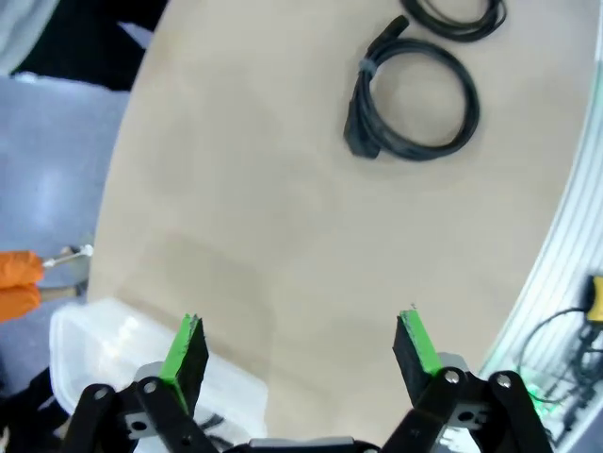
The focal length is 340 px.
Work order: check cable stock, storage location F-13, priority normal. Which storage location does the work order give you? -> The work order gives storage location F-13.
Pick the farther one: the spot near <361, 123> or point <273, 206>. Reply in plain English. -> Of the spot near <361, 123> and point <273, 206>, the one with the larger depth is point <273, 206>.
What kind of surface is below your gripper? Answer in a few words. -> A plain beige tabletop
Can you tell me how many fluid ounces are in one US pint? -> There are 16 US fluid ounces in one US pint.
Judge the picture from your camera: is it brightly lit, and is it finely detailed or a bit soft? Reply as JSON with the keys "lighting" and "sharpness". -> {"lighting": "bright", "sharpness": "a bit soft"}
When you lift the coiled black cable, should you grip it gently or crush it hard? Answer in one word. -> Gently
